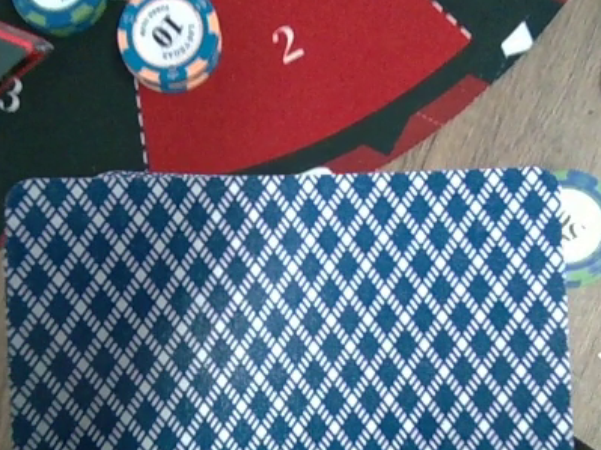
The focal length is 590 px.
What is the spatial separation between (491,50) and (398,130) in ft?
0.15

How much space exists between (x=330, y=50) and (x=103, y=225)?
7.22 inches

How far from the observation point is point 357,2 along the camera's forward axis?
0.23m

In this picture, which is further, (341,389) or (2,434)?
(2,434)

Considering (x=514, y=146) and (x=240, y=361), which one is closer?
(x=240, y=361)

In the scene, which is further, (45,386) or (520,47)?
(520,47)

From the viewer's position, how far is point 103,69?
0.789 feet

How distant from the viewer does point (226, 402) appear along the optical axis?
65 millimetres

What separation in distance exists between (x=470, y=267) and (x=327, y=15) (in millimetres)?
188

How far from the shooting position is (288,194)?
6.8cm

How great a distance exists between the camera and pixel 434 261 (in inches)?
2.64

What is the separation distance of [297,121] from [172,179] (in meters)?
0.17

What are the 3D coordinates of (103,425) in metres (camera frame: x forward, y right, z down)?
(0.063, -0.021, 0.022)

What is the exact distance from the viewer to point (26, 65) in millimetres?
242

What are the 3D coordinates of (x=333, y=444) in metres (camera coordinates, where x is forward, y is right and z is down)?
(0.065, 0.004, 0.024)

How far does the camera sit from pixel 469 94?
0.742 ft

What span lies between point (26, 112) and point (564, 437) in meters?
0.24

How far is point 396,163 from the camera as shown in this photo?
0.752ft

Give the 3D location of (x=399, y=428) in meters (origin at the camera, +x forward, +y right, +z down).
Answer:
(0.065, 0.011, 0.023)

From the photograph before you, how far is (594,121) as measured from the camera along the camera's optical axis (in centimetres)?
22.4

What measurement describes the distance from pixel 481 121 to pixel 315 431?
18.7cm
